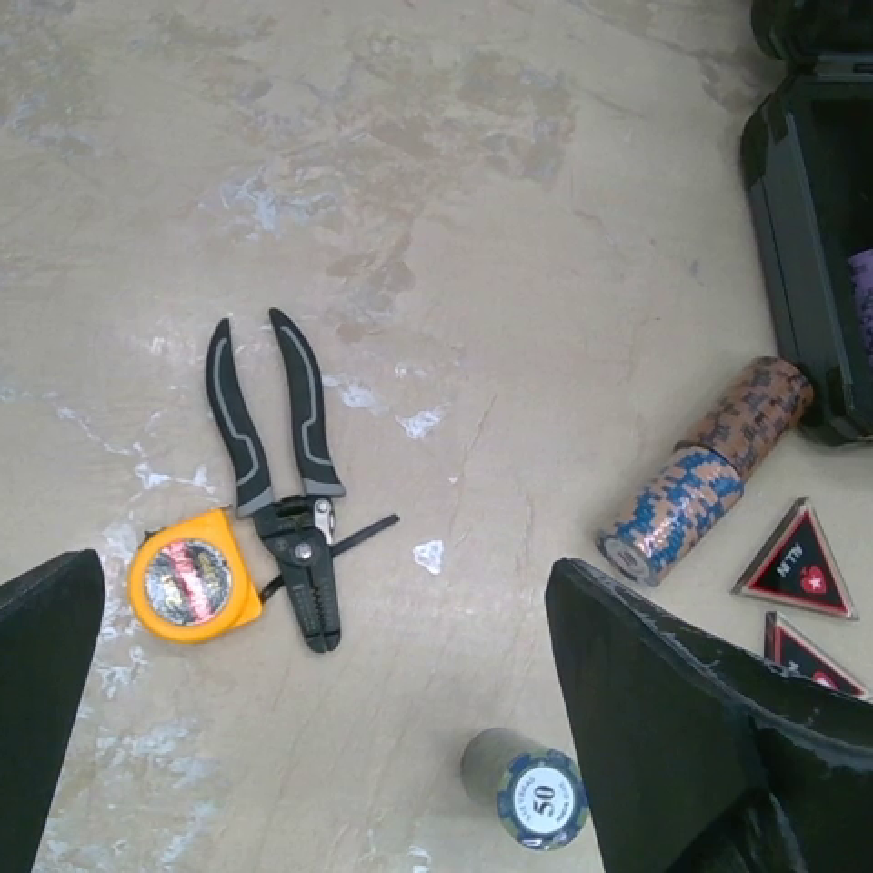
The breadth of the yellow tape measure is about 5.5 cm.
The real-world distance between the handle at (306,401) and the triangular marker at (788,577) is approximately 27.6 cm.
